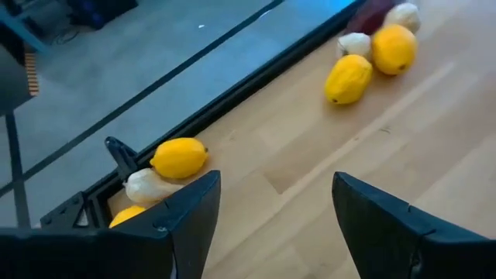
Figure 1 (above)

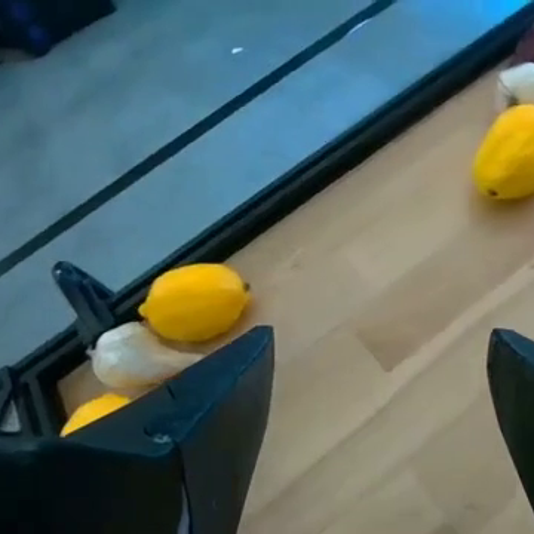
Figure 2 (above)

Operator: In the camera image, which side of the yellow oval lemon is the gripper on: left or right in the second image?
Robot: Left.
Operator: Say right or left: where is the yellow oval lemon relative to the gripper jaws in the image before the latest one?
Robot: Right.
